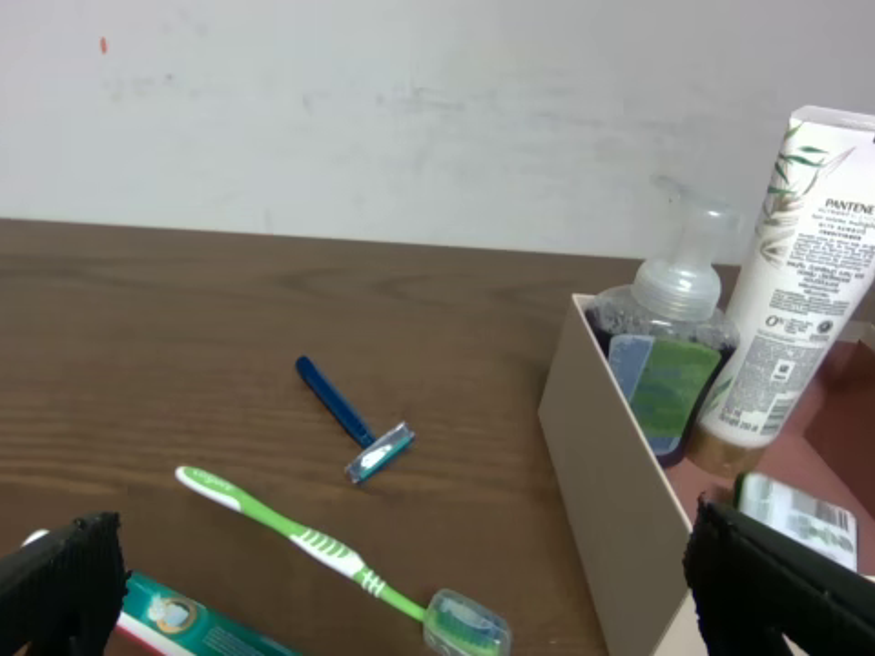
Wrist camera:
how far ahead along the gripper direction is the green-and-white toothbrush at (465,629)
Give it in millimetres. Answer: about 91 millimetres
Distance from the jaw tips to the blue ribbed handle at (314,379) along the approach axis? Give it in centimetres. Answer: about 26.5 centimetres
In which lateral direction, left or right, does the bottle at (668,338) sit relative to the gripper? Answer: right
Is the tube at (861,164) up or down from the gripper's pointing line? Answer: up
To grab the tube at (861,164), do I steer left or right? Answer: right
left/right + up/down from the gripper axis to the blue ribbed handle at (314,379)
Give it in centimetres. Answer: left: 5.3 centimetres, then down: 12.9 centimetres
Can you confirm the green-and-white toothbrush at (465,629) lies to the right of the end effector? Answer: yes
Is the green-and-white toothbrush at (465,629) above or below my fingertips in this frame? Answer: below
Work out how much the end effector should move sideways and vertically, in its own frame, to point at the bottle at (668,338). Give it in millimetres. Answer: right: 141 millimetres, then down: 66 millimetres
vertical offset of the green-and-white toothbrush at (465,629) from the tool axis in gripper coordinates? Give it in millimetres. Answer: down: 143 millimetres
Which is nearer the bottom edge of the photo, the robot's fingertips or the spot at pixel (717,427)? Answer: the robot's fingertips
